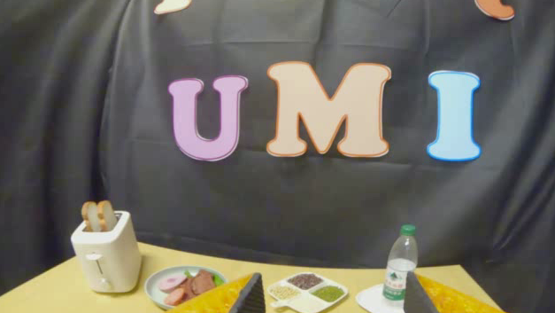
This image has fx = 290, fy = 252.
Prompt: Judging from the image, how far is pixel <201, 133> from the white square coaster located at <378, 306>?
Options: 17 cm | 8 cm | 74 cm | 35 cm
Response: 74 cm

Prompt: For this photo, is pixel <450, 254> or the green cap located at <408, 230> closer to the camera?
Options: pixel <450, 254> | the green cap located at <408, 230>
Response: the green cap located at <408, 230>

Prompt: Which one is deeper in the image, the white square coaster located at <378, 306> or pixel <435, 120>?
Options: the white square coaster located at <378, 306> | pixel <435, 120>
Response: pixel <435, 120>

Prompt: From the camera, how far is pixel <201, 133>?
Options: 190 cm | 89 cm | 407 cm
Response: 89 cm

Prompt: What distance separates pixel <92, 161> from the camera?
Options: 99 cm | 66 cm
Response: 99 cm

